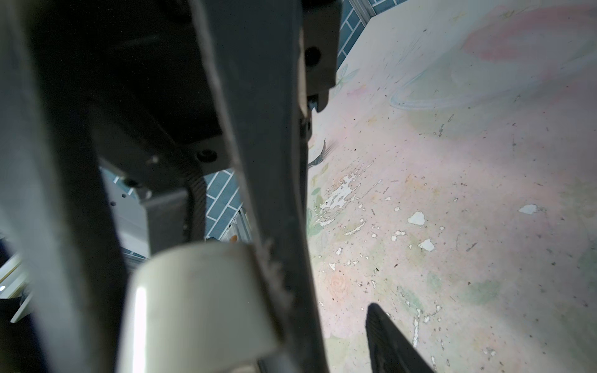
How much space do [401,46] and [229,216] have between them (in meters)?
0.668

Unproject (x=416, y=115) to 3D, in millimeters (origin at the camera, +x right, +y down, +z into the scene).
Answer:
(190, -125, 354)

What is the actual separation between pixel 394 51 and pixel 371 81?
7.5 centimetres

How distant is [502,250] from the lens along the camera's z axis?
0.203 m

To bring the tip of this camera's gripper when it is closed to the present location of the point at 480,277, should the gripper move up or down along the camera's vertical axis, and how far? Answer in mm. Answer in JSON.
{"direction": "down", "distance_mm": 25}

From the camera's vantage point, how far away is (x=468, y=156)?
0.866 ft

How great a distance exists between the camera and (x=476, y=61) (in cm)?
31.8

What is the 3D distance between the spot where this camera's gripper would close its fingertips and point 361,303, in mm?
217

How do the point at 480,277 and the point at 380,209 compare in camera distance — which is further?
the point at 380,209

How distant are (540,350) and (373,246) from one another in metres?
0.169

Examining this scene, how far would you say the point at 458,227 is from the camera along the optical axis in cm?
23.7

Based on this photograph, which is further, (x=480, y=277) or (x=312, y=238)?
(x=312, y=238)

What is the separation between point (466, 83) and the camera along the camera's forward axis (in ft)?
1.024

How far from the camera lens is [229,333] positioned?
36 mm

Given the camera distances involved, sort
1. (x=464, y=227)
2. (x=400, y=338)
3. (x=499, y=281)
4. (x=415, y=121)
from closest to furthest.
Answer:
(x=400, y=338) → (x=499, y=281) → (x=464, y=227) → (x=415, y=121)

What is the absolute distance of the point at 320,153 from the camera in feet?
1.693

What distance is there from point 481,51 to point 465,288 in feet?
1.082

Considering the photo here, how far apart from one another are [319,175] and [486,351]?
1.187ft

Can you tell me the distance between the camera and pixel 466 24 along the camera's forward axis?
363 mm

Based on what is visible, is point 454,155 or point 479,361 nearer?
point 479,361

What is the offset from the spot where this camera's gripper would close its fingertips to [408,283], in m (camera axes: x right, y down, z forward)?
(0.125, 0.048, 0.155)

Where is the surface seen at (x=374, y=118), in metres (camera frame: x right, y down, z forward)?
(0.146, -0.146, 0.430)

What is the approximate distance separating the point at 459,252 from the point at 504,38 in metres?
0.304

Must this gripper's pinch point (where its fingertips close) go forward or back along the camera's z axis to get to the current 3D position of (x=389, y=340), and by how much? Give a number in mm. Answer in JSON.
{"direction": "back", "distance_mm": 23}

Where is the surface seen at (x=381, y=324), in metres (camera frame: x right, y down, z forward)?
(0.029, 0.045, 0.079)

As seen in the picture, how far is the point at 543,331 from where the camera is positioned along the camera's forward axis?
0.164 meters

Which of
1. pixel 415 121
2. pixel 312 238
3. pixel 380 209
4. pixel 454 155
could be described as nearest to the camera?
pixel 454 155
